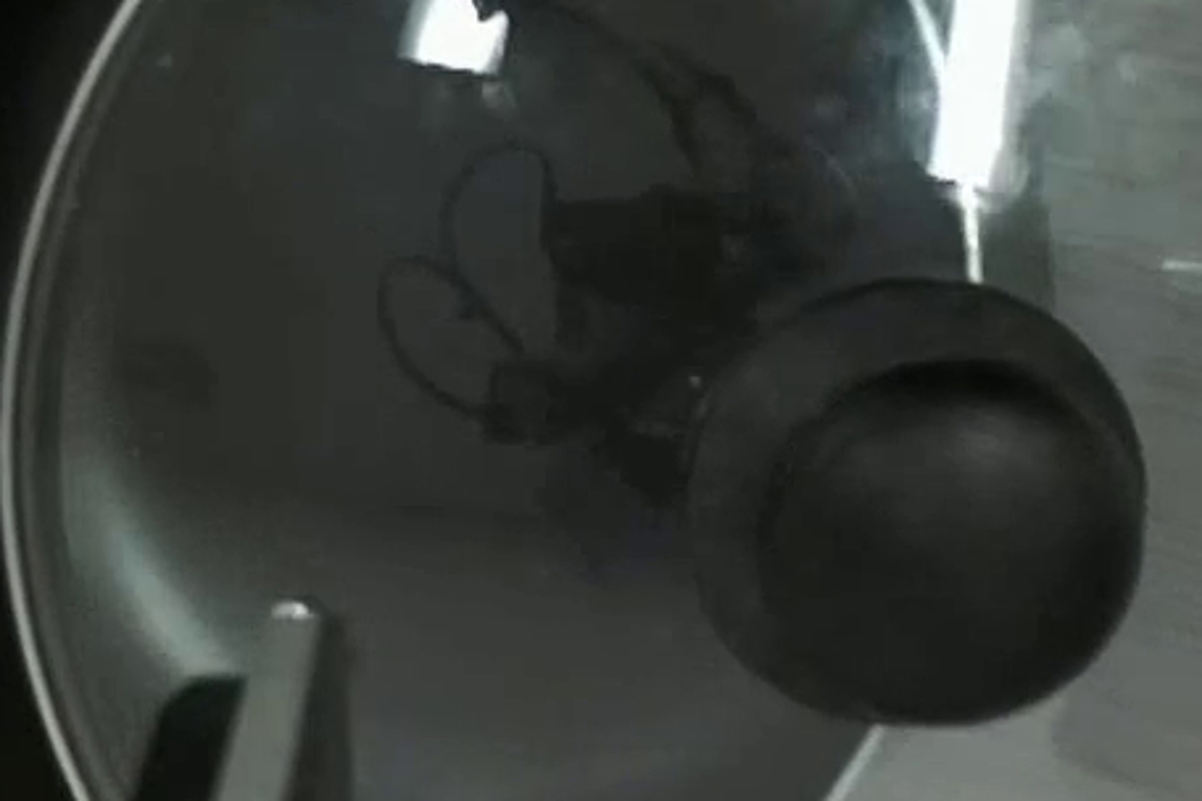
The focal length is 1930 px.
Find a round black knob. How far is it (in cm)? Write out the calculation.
Position in the image: (918, 470)
Edge pixels: (689, 503), (1142, 503)
Apparent size = 1142 - 689 = 453 px
Actual size: about 5.5 cm
Depth = focal length * actual size / apparent size = 1930 * 5.5 / 453 = 23.4 cm
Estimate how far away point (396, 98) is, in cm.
26.1
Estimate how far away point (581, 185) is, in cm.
25.9
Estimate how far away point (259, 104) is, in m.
0.263
